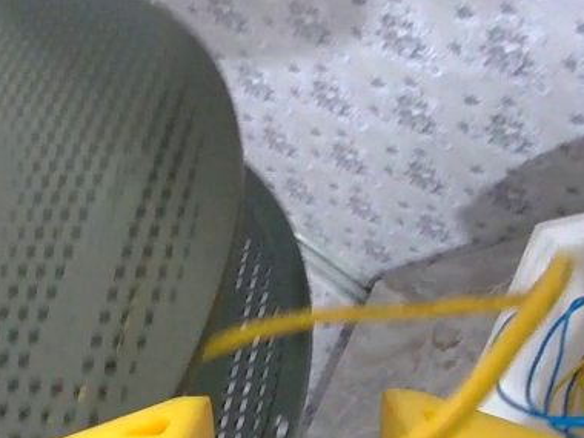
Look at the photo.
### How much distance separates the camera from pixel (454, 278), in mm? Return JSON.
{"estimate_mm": 652}

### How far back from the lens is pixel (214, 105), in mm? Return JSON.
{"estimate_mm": 134}

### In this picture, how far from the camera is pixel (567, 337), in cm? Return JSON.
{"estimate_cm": 41.1}

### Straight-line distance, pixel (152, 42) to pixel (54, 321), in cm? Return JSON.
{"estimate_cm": 7.4}

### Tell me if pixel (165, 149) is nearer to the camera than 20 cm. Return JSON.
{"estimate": true}

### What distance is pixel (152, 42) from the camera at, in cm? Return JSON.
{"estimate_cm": 15.0}

